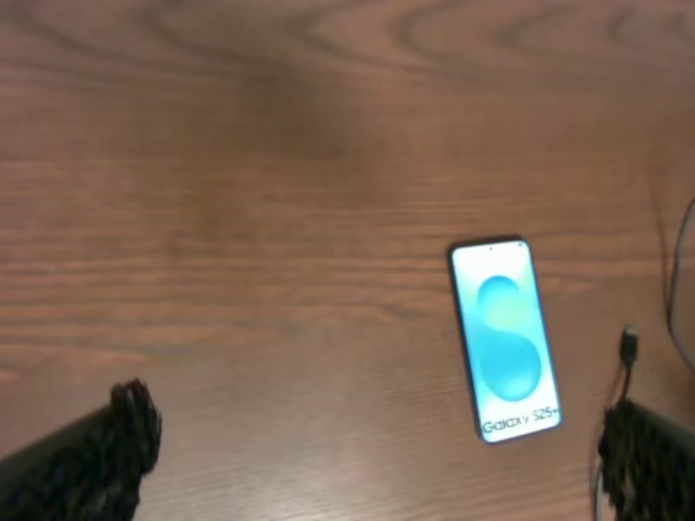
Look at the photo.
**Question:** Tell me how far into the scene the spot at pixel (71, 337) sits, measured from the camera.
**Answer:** 31.4 cm

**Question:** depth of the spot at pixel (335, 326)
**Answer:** 35.3 cm

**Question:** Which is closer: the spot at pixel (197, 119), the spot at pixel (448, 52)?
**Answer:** the spot at pixel (197, 119)

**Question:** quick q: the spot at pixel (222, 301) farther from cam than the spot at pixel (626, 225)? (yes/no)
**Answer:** no

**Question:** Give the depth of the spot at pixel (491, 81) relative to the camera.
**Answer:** 42.3 cm

